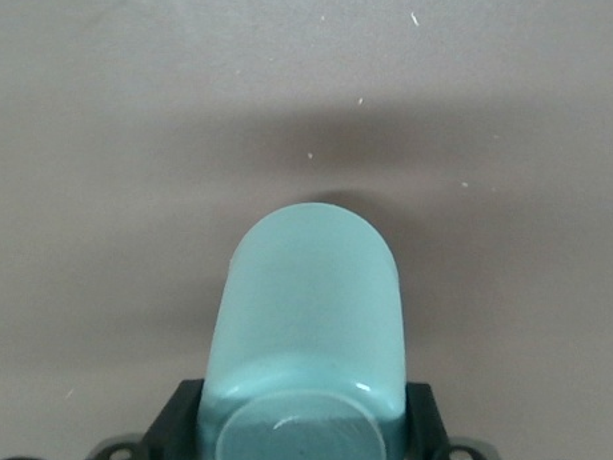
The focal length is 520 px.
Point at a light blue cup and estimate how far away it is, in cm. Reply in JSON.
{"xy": [303, 402], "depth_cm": 12.9}
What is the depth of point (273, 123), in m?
0.240
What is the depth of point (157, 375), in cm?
28.4
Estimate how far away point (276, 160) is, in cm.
24.6
